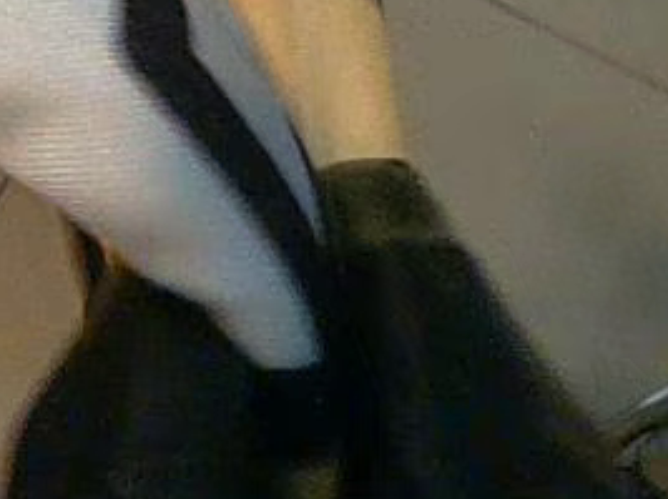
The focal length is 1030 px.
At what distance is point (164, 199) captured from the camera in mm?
61

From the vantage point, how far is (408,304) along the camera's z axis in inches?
2.64

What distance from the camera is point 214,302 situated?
65 mm

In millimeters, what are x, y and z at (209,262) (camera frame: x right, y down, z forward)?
(-8, 1, 63)

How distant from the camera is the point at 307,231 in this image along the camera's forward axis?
6.9cm

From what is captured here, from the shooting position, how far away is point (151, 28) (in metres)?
0.061

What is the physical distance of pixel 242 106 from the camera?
6.6 centimetres

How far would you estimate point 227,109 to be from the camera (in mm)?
64

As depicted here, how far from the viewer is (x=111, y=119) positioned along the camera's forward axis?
0.058 meters

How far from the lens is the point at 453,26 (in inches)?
30.48

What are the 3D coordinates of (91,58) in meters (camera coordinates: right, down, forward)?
(-0.014, -0.011, 0.058)
